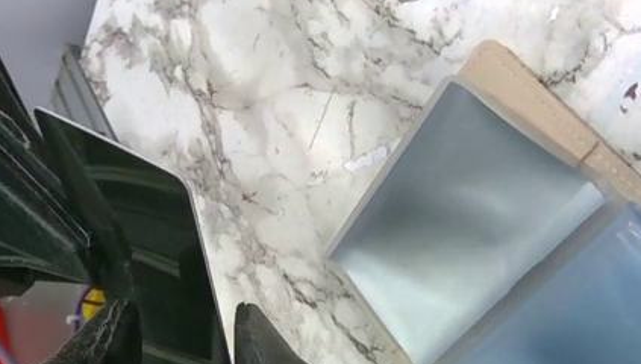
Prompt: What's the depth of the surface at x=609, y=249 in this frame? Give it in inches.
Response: 7.5 in

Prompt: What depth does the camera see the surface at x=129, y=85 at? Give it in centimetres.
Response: 51.9 cm

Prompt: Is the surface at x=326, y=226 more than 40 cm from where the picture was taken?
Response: no

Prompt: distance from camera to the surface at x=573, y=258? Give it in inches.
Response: 7.9 in

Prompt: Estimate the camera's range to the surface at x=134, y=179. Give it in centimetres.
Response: 12.5 cm

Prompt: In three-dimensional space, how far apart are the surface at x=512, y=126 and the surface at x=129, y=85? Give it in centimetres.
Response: 38.0 cm

